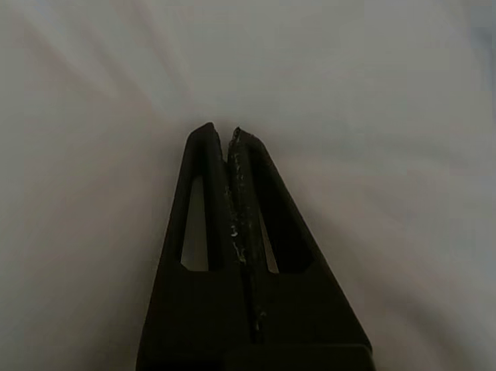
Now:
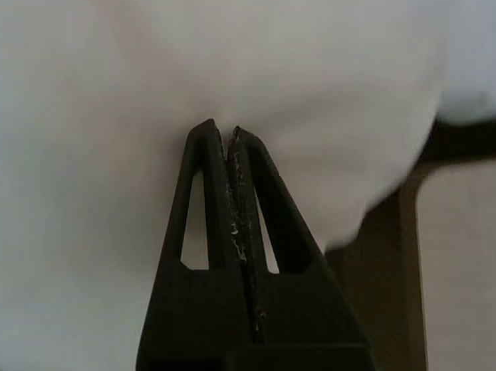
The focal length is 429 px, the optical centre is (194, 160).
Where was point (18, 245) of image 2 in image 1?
out of view
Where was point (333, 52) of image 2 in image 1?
out of view
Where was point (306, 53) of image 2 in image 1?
out of view
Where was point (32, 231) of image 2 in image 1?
out of view
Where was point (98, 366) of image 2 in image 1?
out of view
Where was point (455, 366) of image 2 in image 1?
out of view
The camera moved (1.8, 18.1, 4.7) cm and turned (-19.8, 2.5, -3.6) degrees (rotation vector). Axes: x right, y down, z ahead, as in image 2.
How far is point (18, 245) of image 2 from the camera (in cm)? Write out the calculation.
Match in image 1: out of view, so can't triangulate
Depth by eye ≈ 18.1 cm
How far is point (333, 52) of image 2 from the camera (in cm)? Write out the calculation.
Match in image 1: out of view, so can't triangulate
Depth by eye ≈ 16.6 cm
